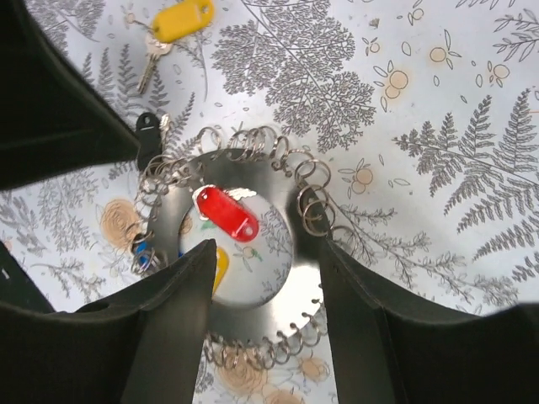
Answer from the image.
[request] With y measured downward from the top of the image, whose center has the higher y number, the yellow tag @ (189, 16) or the yellow key @ (223, 261)?
[reply] The yellow key
[request] Suppose the picture is rotated 180 degrees. Which side of the gripper would the yellow tag @ (189, 16) then be on, right or left?
[reply] Right
[request] Turn the image upside down: which of the red key @ (214, 202) or the yellow tag @ (189, 16) would now appear higher?
[reply] The red key
